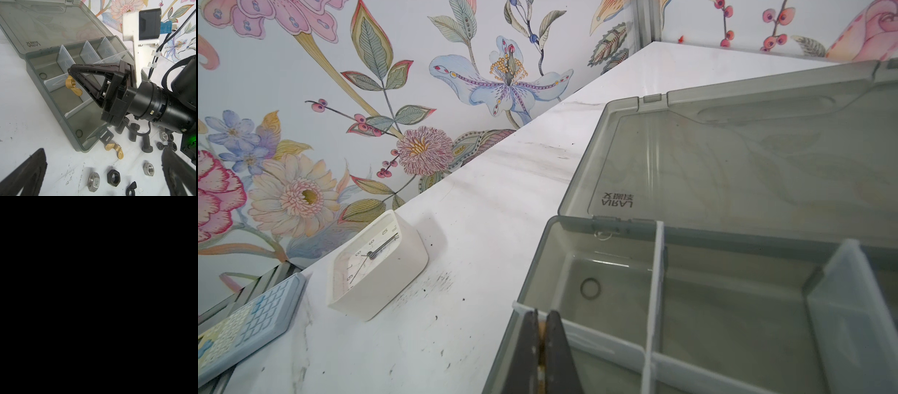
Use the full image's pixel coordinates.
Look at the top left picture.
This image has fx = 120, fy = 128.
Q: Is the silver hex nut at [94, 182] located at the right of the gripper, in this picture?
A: no
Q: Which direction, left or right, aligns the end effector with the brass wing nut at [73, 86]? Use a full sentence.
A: Horizontally, the brass wing nut at [73, 86] is offset from the gripper to the left.
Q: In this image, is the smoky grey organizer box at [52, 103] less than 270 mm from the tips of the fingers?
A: yes
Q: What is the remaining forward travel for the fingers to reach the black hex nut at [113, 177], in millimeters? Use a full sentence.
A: The approach depth from the fingertips to the black hex nut at [113, 177] is about 78 mm.
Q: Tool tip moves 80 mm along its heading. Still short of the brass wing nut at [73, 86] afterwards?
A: yes
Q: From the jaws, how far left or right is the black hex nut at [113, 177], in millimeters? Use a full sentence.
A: The left-right offset of the black hex nut at [113, 177] with respect to the end effector is 21 mm to the right.
